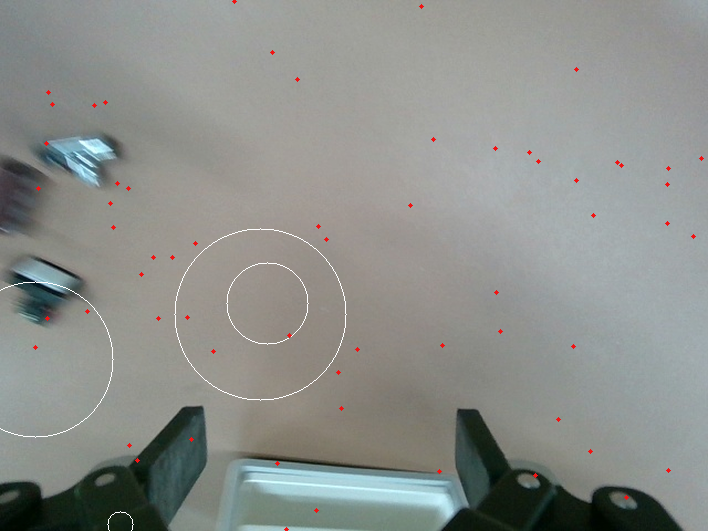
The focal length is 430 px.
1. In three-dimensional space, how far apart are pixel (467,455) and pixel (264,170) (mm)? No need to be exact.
323mm.
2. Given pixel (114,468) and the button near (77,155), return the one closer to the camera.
Pixel (114,468).
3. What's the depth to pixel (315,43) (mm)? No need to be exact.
359mm.
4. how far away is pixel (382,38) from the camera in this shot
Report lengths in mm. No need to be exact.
361mm.
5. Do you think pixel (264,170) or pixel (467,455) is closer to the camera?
Pixel (467,455).
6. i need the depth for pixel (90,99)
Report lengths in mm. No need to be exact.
362mm.
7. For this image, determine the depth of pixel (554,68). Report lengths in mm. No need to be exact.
380mm.
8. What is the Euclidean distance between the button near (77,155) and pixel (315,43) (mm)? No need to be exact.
222mm.
